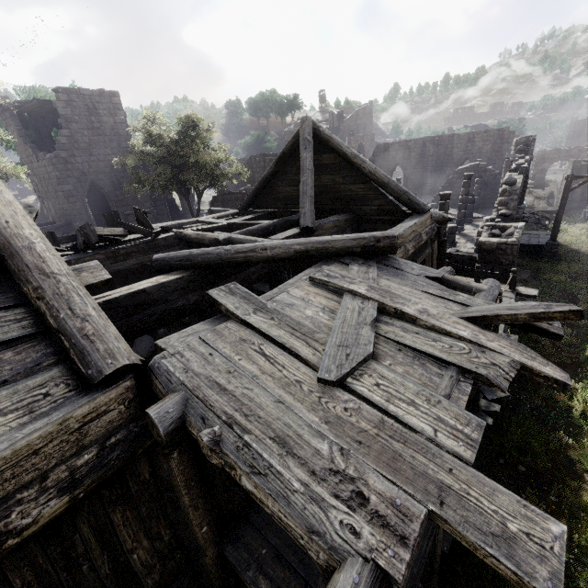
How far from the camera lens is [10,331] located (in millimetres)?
2848

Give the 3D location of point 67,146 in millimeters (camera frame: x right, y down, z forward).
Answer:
(-15346, -9992, 19922)

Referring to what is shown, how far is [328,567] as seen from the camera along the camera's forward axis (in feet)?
5.99

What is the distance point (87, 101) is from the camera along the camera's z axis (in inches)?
803

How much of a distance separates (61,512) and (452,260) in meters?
14.7

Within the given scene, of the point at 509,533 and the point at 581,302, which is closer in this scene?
the point at 509,533

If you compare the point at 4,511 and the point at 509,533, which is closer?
the point at 509,533

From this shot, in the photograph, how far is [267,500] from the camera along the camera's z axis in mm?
2096

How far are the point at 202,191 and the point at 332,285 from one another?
1930 centimetres

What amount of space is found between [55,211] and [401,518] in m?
29.1

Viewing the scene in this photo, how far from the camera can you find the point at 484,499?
2047 mm

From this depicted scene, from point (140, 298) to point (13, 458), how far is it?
3195 mm

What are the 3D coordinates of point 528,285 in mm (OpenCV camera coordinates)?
(11871, -441, 14867)

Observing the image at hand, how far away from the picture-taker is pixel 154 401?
118 inches

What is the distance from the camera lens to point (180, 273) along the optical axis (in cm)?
582

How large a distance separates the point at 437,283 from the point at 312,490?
3945 millimetres

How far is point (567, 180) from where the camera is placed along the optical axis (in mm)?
15469

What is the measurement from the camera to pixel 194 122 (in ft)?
62.1

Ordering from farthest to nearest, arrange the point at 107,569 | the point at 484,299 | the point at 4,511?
the point at 484,299 → the point at 107,569 → the point at 4,511

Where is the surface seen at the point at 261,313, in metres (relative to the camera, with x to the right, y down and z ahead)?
(-0.41, 0.25, 3.68)

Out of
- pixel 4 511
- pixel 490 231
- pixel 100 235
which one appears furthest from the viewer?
pixel 490 231

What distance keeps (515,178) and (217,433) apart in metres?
17.0

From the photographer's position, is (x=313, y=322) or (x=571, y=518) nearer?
(x=313, y=322)
